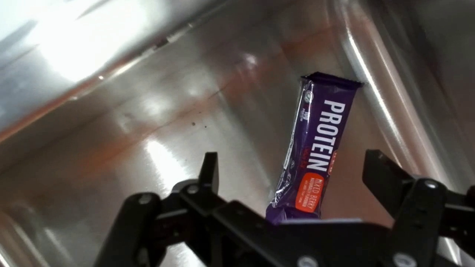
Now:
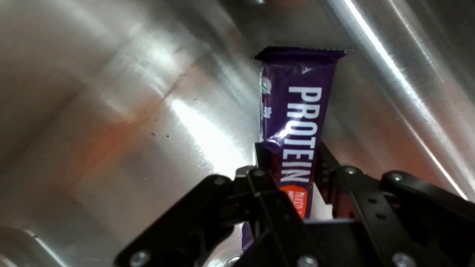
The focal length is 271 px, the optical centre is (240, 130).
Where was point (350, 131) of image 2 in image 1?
[345, 138]
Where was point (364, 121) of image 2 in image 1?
[355, 131]
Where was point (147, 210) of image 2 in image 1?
hidden
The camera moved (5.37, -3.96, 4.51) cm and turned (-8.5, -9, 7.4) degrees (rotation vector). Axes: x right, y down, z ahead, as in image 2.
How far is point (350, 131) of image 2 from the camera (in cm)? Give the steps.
In image 1: (345, 138)
Lens distortion: small
With the camera's turn undone = (345, 138) rotated by (8.5, 9, -7.4) degrees = (396, 79)
Shift in y = 79 - 131 = -52 px
Pixels from centre = 79 - 130 = -51 px
Depth = (focal length · move down - pixels from centre · move ahead) / shift = (271 · (-3.96) - (-51) · 4.51) / (-52) = (-1073.16 - (-230.01)) / (-52) = -843.15 / (-52) = 16.2 cm
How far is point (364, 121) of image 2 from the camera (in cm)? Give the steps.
In image 1: (355, 131)
Lens distortion: small
With the camera's turn undone = (355, 131) rotated by (8.5, 9, -7.4) degrees = (408, 69)
Shift in y = 69 - 121 = -52 px
Pixels from centre = 69 - 130 = -61 px
Depth = (focal length · move down - pixels from centre · move ahead) / shift = (271 · (-3.96) - (-61) · 4.51) / (-52) = (-1073.16 - (-275.11)) / (-52) = -798.05 / (-52) = 15.3 cm
